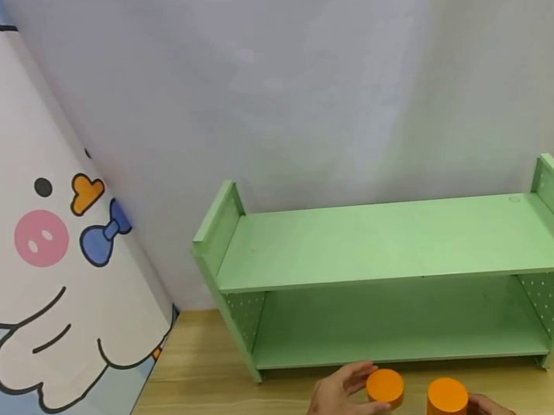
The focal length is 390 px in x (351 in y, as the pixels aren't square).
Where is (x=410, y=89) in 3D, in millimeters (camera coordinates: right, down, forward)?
(204, -200, 590)

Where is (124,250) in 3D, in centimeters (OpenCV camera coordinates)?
(-27.2, 8.8, 78.1)

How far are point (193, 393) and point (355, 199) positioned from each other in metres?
0.47

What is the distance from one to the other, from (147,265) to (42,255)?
254 mm

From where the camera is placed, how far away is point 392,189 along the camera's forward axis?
671 mm

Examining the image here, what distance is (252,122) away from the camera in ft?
2.16

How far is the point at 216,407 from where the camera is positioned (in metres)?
0.67

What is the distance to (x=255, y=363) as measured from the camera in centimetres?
65.5

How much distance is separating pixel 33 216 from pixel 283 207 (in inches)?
13.96

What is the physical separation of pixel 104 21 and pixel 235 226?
0.36 m

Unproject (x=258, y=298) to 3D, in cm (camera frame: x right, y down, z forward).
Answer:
(-3.4, 19.0, 75.4)

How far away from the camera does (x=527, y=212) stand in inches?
21.62

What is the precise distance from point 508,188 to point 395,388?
1.379ft

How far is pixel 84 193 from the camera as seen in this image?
0.69m

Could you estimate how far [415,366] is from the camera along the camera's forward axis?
0.63 meters

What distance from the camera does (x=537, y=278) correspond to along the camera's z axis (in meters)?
0.61

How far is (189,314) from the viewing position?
0.90 meters

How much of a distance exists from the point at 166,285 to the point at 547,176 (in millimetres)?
763
